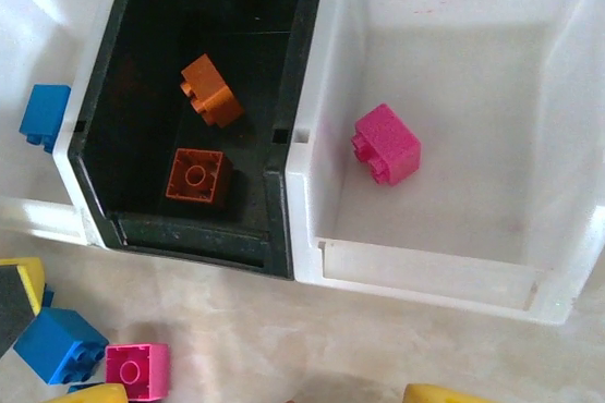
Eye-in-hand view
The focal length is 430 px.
The scene depth at the blue brick @ x=45, y=114 is 30.2 centimeters.
From where the picture was taken, the magenta brick @ x=385, y=143 is about 21.9 centimeters away.
To grasp the magenta brick @ x=385, y=143, the gripper must open about 4.1 centimeters.
